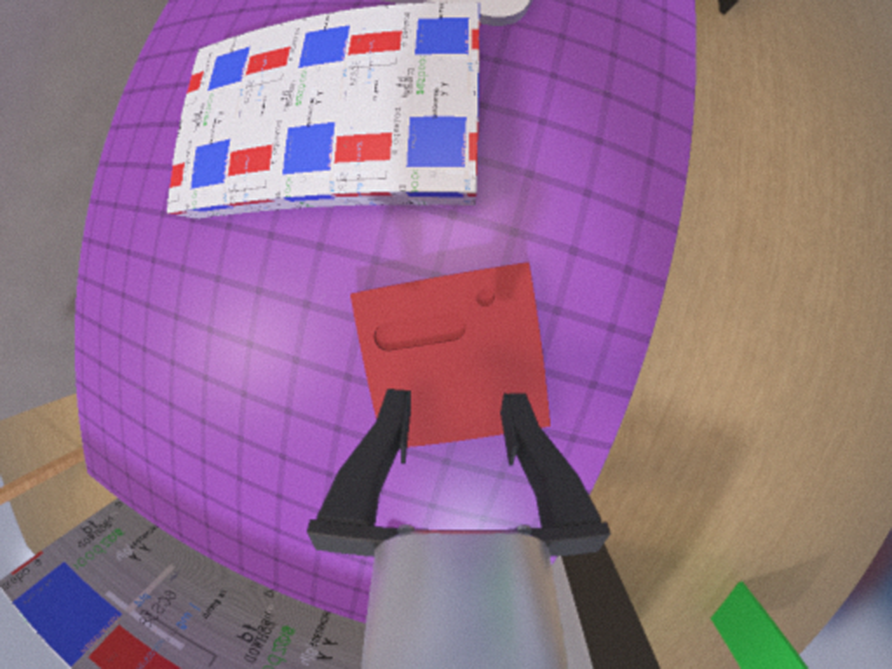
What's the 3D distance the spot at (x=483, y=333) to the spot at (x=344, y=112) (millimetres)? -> 158
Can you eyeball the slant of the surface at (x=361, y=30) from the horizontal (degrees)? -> 0
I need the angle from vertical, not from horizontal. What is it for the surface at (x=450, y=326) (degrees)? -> 90
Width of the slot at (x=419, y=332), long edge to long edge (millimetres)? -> 17
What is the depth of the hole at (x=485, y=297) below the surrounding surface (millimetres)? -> 4
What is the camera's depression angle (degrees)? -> 81
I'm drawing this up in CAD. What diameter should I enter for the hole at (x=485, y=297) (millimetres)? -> 11
